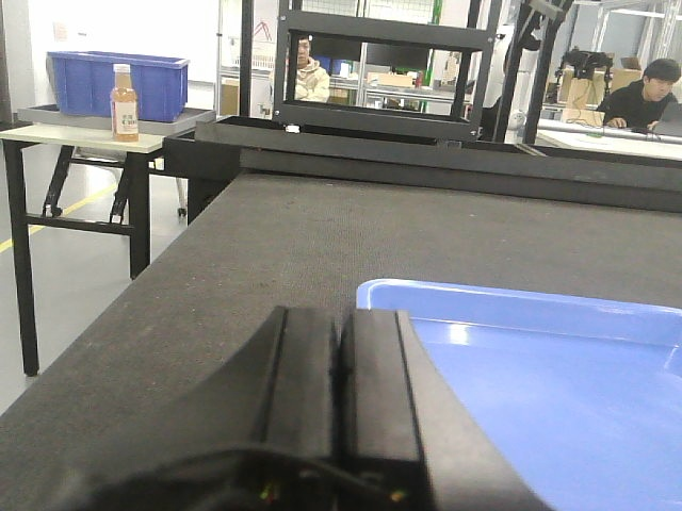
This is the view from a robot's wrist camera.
Operator: Find the real distance, not the image one, between point (x=148, y=147) and the dark-blue bin at (x=160, y=89). In centimeters, please. Number only.
Robot: 22.4
Operator: Find the real distance, not the image one, between point (x=575, y=256) and point (x=480, y=172). In centimeters, please. Number only.
Robot: 35.3
Operator: Find the real distance, not the image one, between point (x=581, y=468) and point (x=120, y=87). In centimeters, please. Number only.
Robot: 110.7
